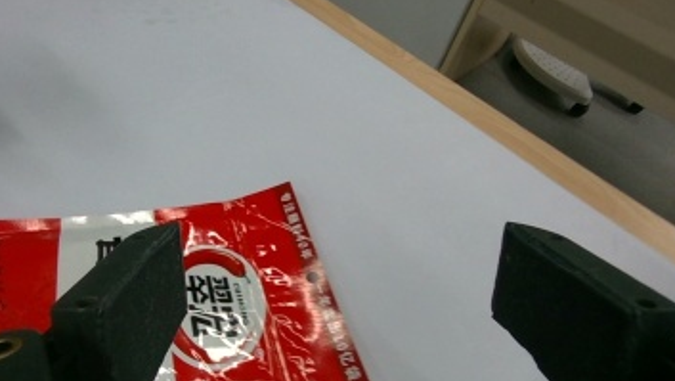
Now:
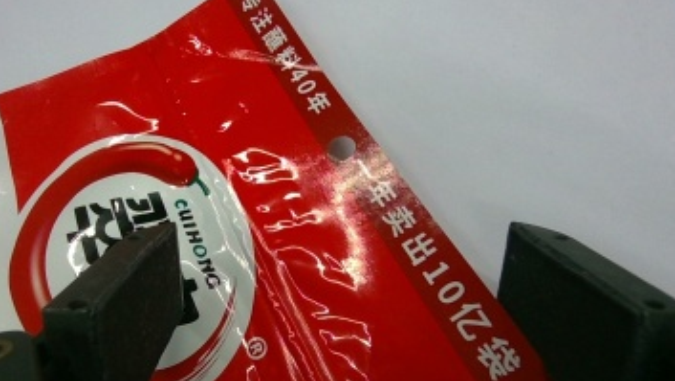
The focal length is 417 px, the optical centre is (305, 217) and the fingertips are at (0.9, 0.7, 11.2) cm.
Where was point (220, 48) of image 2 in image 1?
[266, 216]
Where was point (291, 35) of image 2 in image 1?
[301, 219]
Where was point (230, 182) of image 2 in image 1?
[260, 280]
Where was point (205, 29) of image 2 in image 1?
[261, 204]
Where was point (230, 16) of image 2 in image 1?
[274, 201]
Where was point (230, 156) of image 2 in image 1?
[262, 268]
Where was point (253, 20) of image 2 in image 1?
[284, 206]
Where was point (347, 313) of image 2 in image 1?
[300, 347]
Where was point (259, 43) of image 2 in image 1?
[285, 218]
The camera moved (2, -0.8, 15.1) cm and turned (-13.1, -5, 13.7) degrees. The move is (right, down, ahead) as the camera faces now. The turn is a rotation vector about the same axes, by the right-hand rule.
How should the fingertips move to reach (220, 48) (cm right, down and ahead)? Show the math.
Same point in image 1: (266, 216)
Lens distortion: small
Without the rotation = (266, 216) rotated by (13.1, 5, -13.7) degrees = (291, 125)
Shift in y = 125 − 48 = 77 px
Pixels from centre = 125 − 217 = -92 px
Depth = (focal length × move down − pixels from centre × move ahead) ÷ shift = (417 × (-0.8) − (-92) × 15.1) ÷ 77 = (-333.6 − (-1389.2)) ÷ 77 = 1055.6 ÷ 77 = 13.7 cm
Right of the camera = (x − centre x) × depth ÷ focal length = (220 − 305) × 13.7 ÷ 417 = -2.8 cm
Down from the camera = (y − centre y) × depth ÷ focal length = (48 − 217) × 13.7 ÷ 417 = -5.6 cm
From the fingertips = (right, down, depth) − fingertips = (-2.8, -5.6, 13.7) − (0.9, 0.7, 11.2) = (-3.7, -6.3, 2.5) cm
Would the fingertips close on that exact spot? no
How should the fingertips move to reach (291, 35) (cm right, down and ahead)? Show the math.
Same point in image 1: (301, 219)
Lens distortion: small
Without the rotation = (301, 219) rotated by (13.1, 5, -13.7) degrees = (327, 119)
Shift in y = 119 − 35 = 84 px
Pixels from centre = 119 − 217 = -98 px
Depth = (focal length × move down − pixels from centre × move ahead) ÷ shift = (417 × (-0.8) − (-98) × 15.1) ÷ 84 = (-333.6 − (-1479.8)) ÷ 84 = 1146.2 ÷ 84 = 13.6 cm
Right of the camera = (x − centre x) × depth ÷ focal length = (291 − 305) × 13.6 ÷ 417 = -0.5 cm
Down from the camera = (y − centre y) × depth ÷ focal length = (35 − 217) × 13.6 ÷ 417 = -5.9 cm
From the fingertips = (right, down, depth) − fingertips = (-0.5, -5.9, 13.6) − (0.9, 0.7, 11.2) = (-1.4, -6.6, 2.4) cm
Would the fingertips close on that exact spot? no
